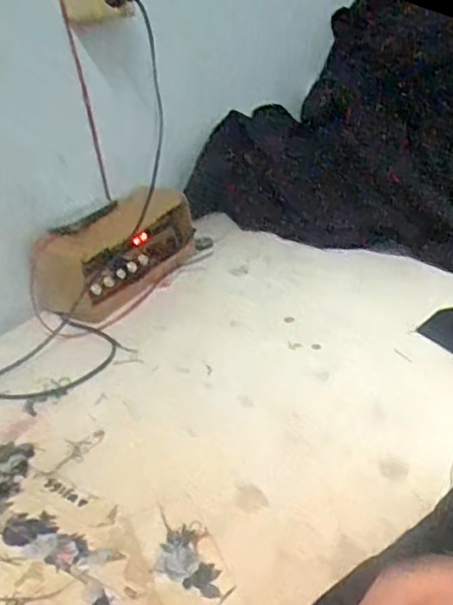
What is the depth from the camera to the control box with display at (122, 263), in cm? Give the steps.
Edge pixels: (34, 297), (192, 222)
Real size parallel to the image plane ≈ 19.6 cm
Size in pixels = sqrt((192 - 34)^2 + (297 - 222)^2) = 175 px
Focal length ≈ 630 px
Depth = focal length * real size / size in pixels = 630 * 19.6 / 175 = 70.6 cm
